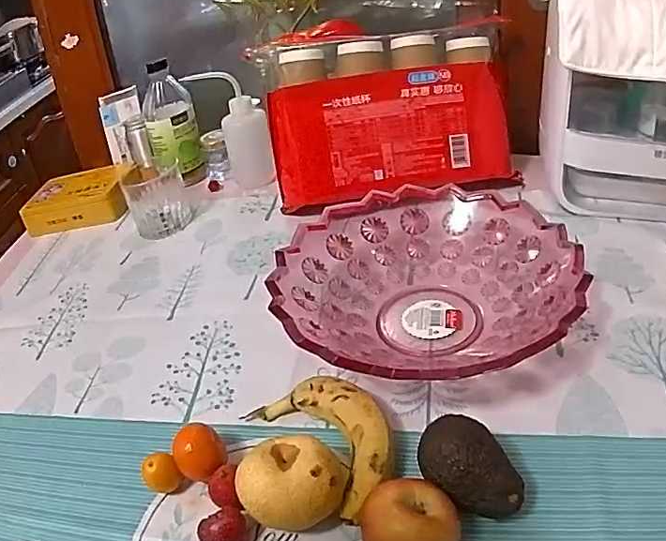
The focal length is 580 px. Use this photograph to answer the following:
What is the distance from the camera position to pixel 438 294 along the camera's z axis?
1.824ft

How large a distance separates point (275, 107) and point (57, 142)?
61.66 inches

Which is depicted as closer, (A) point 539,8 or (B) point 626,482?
(B) point 626,482

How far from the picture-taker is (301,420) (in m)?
0.457

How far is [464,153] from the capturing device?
682 millimetres

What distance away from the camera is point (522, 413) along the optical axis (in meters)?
0.426

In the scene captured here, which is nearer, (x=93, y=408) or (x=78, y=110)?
(x=93, y=408)

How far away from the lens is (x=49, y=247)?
79.7cm

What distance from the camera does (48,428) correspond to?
0.498 m

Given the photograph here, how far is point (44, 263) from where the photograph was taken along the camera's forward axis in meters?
0.758

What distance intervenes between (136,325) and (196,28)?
491 millimetres

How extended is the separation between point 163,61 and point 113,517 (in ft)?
2.004

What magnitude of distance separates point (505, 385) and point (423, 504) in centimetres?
16.5

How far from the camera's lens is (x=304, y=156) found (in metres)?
0.678

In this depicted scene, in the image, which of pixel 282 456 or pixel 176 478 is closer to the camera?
pixel 282 456

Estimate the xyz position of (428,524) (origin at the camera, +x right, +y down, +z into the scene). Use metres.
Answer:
(0.054, 0.148, 0.309)

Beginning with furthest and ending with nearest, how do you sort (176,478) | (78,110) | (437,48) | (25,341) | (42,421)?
(78,110) > (437,48) > (25,341) > (42,421) > (176,478)

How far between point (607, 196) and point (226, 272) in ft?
1.491

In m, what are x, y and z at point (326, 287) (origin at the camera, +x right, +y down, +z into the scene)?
(-0.006, 0.016, 0.543)

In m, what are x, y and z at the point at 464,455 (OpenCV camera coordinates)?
(0.084, 0.118, 0.347)

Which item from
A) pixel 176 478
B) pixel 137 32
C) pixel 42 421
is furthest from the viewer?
pixel 137 32

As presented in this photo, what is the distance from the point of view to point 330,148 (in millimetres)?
674

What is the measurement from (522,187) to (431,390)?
0.366 meters
